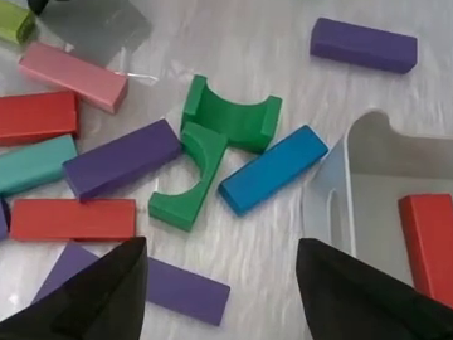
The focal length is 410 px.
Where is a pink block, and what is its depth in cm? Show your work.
Position in the image: (50, 66)
Edges: (24, 53), (123, 97)
Size in the image = √((123 - 24)² + (97 - 53)²) = 108 px
Real size ≈ 7.7 cm
Distance from the camera = focal length × real size / size in the image = 410 × 7.7 / 108 = 29.2 cm
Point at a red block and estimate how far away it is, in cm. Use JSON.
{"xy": [434, 241], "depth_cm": 25.4}
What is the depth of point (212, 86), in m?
0.301
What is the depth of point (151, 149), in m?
0.262
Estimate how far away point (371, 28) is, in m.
0.324
